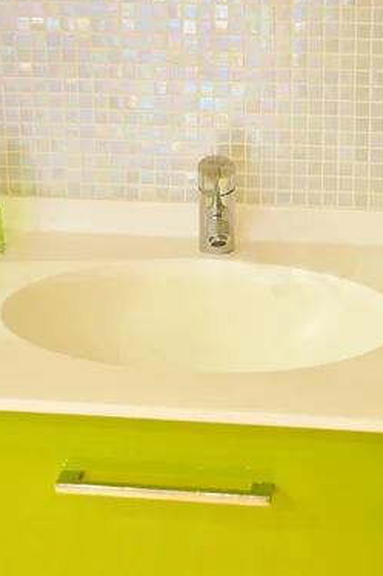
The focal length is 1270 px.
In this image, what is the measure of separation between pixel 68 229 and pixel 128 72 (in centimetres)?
27

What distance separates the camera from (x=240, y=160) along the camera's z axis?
200 centimetres

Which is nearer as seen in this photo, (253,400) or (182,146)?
(253,400)

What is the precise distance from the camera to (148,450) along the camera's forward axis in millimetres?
1450

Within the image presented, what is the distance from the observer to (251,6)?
76.0 inches

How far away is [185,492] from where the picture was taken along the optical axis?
56.5 inches

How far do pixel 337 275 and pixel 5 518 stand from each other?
0.61m

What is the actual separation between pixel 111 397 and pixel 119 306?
1.55 feet

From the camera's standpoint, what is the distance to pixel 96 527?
1.48 metres

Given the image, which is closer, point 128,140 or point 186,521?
point 186,521

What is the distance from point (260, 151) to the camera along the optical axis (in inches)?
78.5

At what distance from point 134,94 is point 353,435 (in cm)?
82

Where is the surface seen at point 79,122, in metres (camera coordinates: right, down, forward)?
(-0.18, -0.27, 2.03)

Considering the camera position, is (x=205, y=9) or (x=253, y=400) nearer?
(x=253, y=400)

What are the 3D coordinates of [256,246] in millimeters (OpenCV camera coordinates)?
(101, -65, 1984)

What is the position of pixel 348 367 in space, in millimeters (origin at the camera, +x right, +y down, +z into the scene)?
(183, 93, 1487)

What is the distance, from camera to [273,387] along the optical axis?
1.44m

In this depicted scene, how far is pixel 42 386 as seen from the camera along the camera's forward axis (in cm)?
146

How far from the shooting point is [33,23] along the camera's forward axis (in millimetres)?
2001

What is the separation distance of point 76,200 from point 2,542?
27.7 inches

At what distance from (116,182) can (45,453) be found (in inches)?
26.8
